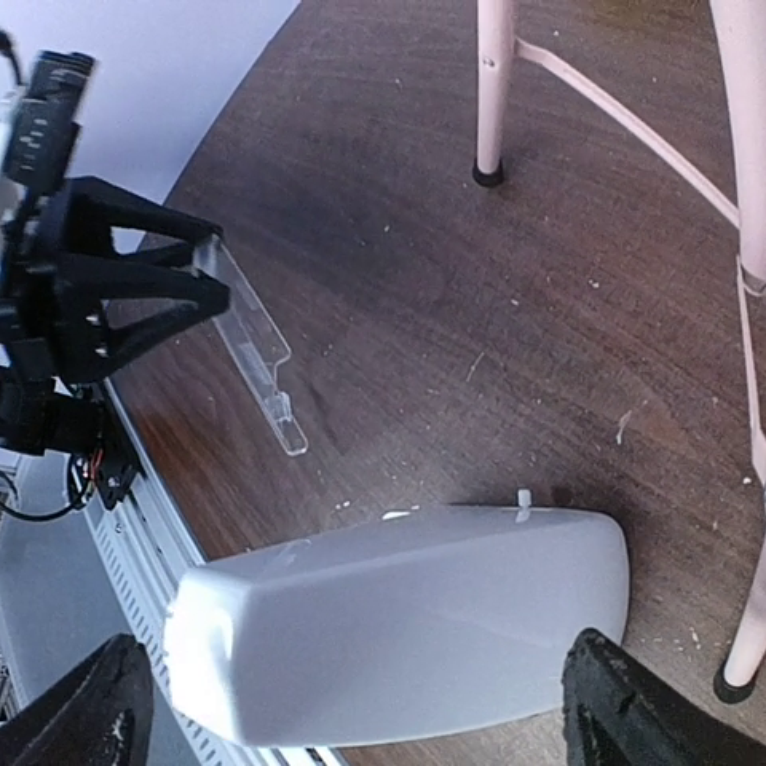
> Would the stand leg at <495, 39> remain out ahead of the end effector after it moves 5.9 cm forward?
Yes.
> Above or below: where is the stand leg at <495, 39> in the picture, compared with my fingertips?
Above.
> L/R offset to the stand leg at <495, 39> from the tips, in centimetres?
Right 5.1 cm.
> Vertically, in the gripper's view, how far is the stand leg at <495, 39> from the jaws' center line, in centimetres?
Up 13.3 cm.
